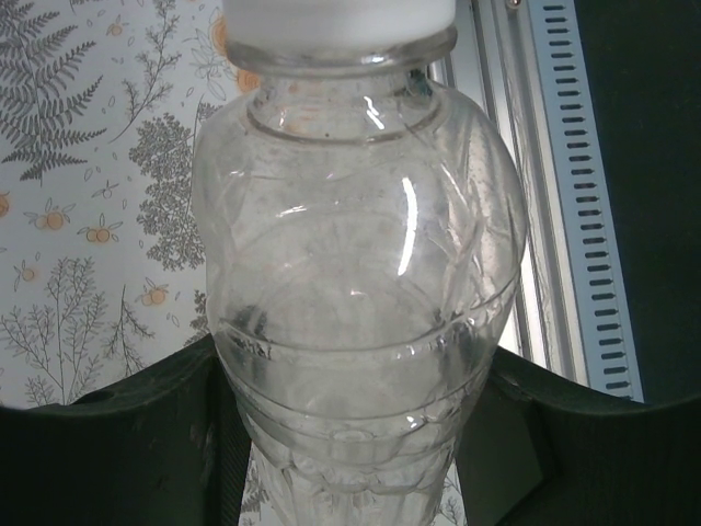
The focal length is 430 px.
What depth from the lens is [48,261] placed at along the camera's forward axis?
308 mm

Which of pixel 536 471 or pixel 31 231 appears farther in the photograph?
pixel 31 231

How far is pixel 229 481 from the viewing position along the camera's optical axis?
109 millimetres

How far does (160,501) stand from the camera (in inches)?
2.92

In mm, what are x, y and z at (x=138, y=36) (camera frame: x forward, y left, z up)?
(334, 163, 178)

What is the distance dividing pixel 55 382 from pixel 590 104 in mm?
459

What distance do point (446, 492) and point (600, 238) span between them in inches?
8.85

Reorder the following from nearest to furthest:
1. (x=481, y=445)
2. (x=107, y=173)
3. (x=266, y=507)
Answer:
(x=481, y=445), (x=266, y=507), (x=107, y=173)

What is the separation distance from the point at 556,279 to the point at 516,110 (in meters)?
0.14

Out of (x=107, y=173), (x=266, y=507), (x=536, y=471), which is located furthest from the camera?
(x=107, y=173)

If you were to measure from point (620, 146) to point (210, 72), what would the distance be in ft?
1.09

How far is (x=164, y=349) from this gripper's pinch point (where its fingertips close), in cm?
20.8

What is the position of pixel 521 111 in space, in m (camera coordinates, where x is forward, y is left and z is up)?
(0.343, -0.141, 0.123)

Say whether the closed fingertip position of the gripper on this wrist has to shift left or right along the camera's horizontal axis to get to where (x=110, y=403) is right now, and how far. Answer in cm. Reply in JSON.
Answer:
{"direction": "left", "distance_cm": 4.0}

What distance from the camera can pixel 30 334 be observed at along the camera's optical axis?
0.989ft

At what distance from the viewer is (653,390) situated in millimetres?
320

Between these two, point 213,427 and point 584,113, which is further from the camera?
point 584,113

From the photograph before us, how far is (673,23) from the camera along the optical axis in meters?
0.36

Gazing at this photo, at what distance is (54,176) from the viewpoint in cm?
31.6

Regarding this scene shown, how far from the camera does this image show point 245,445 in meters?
0.12

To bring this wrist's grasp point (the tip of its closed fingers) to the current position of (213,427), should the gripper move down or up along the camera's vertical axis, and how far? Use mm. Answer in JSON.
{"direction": "down", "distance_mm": 19}

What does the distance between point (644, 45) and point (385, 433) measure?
42.6 centimetres

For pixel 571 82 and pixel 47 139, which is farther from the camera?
pixel 571 82

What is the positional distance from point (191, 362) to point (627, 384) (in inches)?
13.36

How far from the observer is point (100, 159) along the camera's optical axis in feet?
1.05

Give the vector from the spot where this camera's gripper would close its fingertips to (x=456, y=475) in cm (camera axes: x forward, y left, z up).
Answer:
(15.5, -7.7, -13.2)

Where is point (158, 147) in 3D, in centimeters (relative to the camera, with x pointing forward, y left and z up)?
(32.3, 14.2, 8.8)
